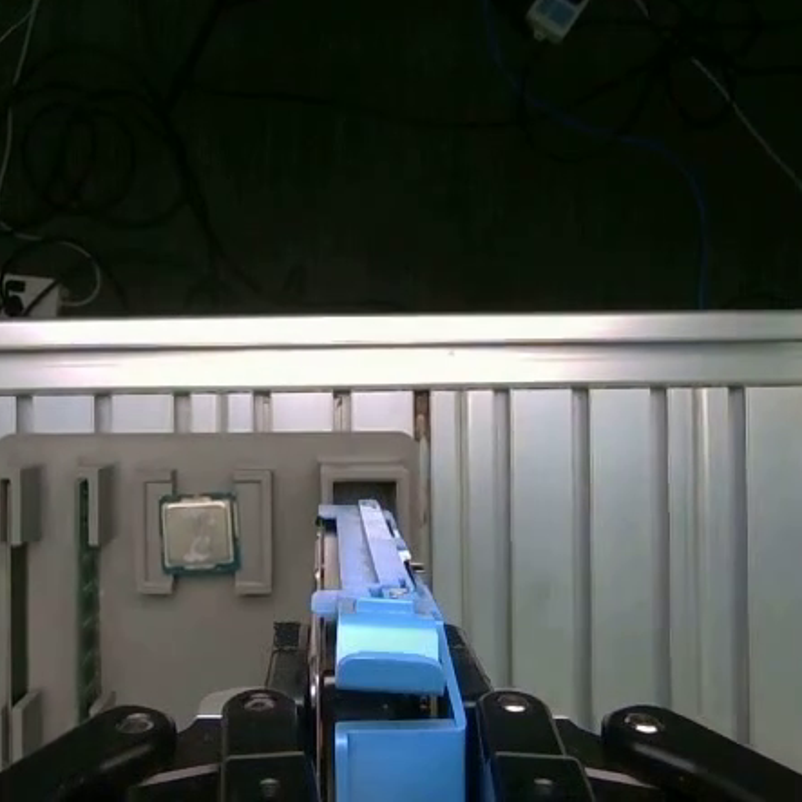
1. Does a 6.5 cm opening suffice to grasp the processor chip at (x=200, y=529) across its width?
Yes
2. For the log: distance between the processor chip at (x=200, y=529) and the grey parts tray at (x=100, y=629)? (in cm) Number only.
7.3
